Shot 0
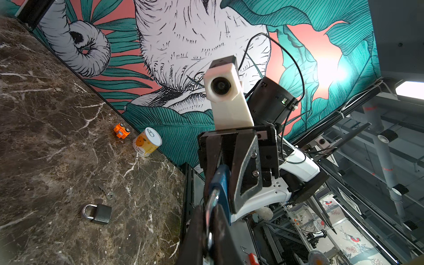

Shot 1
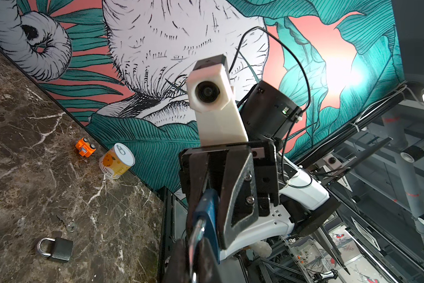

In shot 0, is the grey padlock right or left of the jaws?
left
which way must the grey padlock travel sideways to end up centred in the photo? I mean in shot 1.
right
